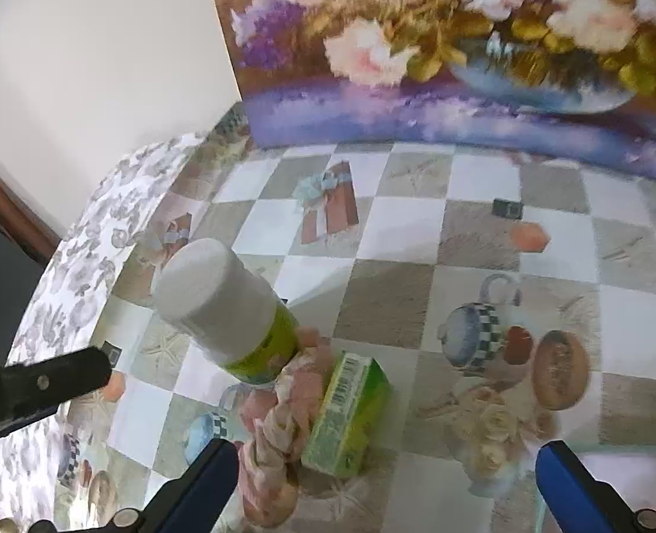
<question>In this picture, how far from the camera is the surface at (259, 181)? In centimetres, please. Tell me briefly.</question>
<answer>The range from the camera to the surface at (259, 181) is 38.2 centimetres.</answer>
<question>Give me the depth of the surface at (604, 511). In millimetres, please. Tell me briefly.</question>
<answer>Seen from the camera, the surface at (604, 511) lies at a depth of 49 millimetres.</answer>
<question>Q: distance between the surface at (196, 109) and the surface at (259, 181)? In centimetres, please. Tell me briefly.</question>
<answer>The distance from the surface at (196, 109) to the surface at (259, 181) is 24.2 centimetres.</answer>
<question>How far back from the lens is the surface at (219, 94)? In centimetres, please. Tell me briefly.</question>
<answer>Measured from the camera, the surface at (219, 94) is 47.4 centimetres away.</answer>
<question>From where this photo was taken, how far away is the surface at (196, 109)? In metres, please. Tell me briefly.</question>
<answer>From the lens, the surface at (196, 109) is about 0.504 metres away.</answer>
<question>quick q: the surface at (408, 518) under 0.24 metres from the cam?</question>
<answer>Yes</answer>
